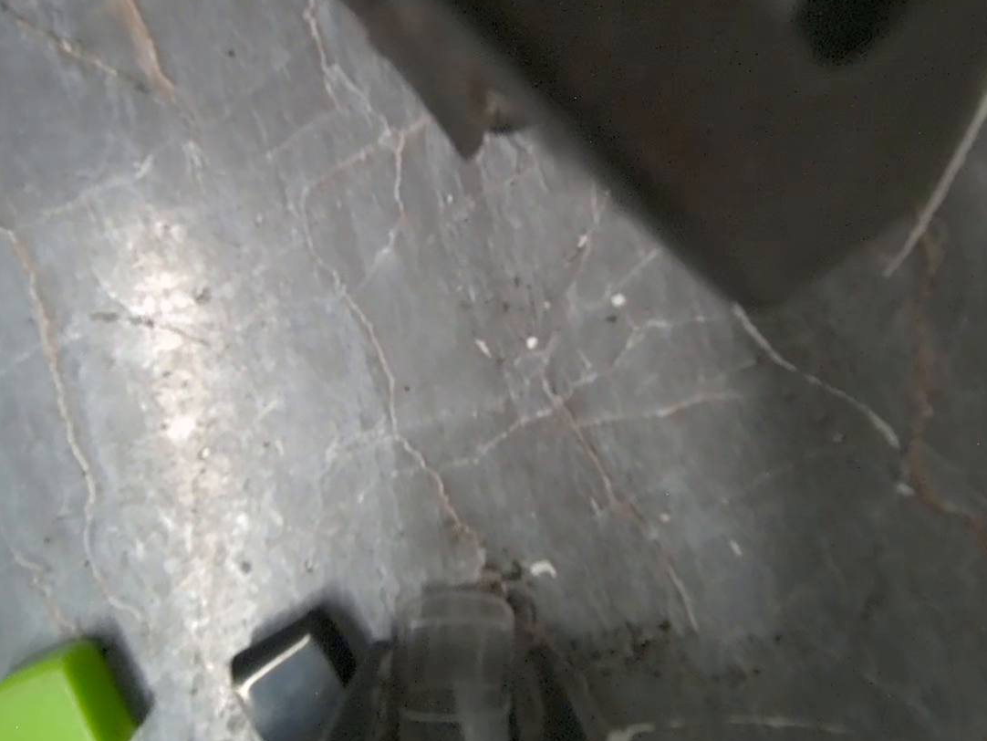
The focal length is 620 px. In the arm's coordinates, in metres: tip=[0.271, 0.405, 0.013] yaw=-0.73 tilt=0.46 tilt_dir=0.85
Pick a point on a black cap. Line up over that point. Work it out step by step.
Black cap: pixel (292, 688)
Spot straight below the gripper: (469, 666)
Gap right in the picture ≈ -0.027 m
Gap up in the picture ≈ -0.001 m
Picture right, in the arm's axes = (cos(yaw), sin(yaw)) = (cos(-0.73), sin(-0.73)) = (0.745, -0.667)
Picture up, in the arm's axes = (-sin(yaw), cos(yaw)) = (0.667, 0.745)
Move = gap right · picture right + gap up · picture up = -0.027 · (0.745, -0.667) + (-0.001) · (0.667, 0.745) = (-0.021, 0.017) m
New position = tip + move = (0.271, 0.405) + (-0.021, 0.017) = (0.250, 0.422) m
Length of the move = √((-0.021)² + 0.017²) = 0.027 m
Lined up to begin with (within 0.02 m)? 0.027 ≥ 0.02, so no
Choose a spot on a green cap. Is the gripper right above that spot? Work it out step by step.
Green cap: pixel (46, 720)
Spot straight below the gripper: (469, 666)
Gap right in the picture ≈ -0.063 m
Gap up in the picture ≈ -0.006 m
Picture right, in the arm's axes = (cos(yaw), sin(yaw)) = (cos(-0.73), sin(-0.73)) = (0.745, -0.667)
Picture up, in the arm's axes = (-sin(yaw), cos(yaw)) = (0.667, 0.745)
Move = gap right · picture right + gap up · picture up = -0.063 · (0.745, -0.667) + (-0.006) · (0.667, 0.745) = (-0.051, 0.038) m
New position = tip + move = (0.271, 0.405) + (-0.051, 0.038) = (0.220, 0.443) m
Length of the move = √((-0.051)² + 0.038²) = 0.064 m
Lined up (within 0.02 m)? 0.064 ≥ 0.02, so no
